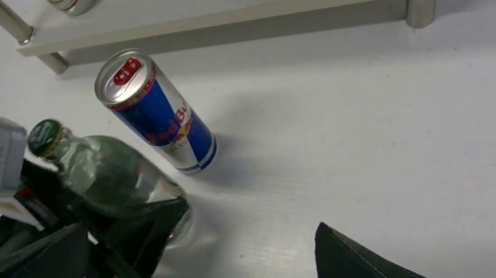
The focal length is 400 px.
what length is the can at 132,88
The real-world length of the can at 132,88 comes to approximately 13.6 cm.
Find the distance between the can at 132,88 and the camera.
Relative to the camera, the can at 132,88 sits at a depth of 29.7 cm.
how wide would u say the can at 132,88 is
The span of the can at 132,88 from edge to edge is 4.8 cm.
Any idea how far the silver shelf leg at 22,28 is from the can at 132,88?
Going straight from the silver shelf leg at 22,28 to the can at 132,88 covers 29.7 cm.
